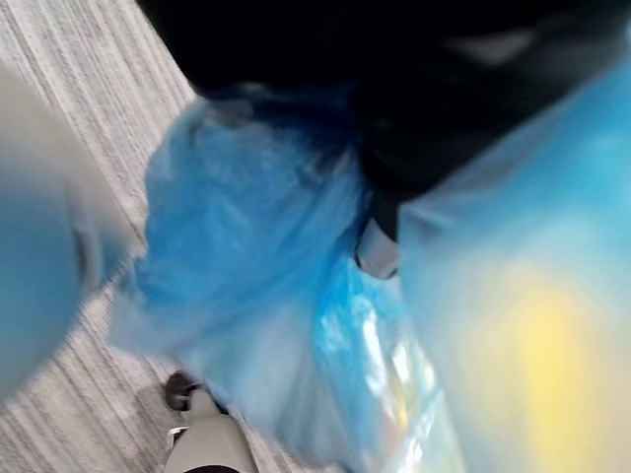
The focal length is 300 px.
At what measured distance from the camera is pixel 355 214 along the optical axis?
0.281ft

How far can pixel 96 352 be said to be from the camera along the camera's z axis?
1.759 feet

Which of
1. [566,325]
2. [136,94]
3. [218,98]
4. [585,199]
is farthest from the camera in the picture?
[136,94]

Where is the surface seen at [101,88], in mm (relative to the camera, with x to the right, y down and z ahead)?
(-382, -262, 505)

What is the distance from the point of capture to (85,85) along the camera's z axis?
49.6 cm

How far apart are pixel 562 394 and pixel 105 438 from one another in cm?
70.6

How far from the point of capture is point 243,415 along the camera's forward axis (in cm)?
13.7

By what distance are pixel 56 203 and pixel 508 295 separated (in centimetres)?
15.2

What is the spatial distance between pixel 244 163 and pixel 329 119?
0.96 inches

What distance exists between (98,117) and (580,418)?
68.8cm

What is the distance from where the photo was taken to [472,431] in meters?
0.147

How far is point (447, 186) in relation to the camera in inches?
2.43

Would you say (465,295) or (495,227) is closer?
(495,227)

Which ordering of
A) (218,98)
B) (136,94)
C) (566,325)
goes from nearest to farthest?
(218,98) < (566,325) < (136,94)

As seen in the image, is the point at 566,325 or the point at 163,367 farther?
the point at 163,367

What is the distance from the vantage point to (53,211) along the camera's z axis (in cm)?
8.4

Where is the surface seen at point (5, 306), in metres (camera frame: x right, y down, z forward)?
(-0.086, 0.017, 0.079)

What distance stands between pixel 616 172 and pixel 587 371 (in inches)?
4.02

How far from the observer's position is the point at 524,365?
0.134 metres

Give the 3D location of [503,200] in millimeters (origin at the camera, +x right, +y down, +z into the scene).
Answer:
(40, -10, 67)

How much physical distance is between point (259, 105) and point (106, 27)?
2.200ft

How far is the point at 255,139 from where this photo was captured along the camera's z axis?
73 millimetres

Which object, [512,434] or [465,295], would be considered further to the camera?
[512,434]
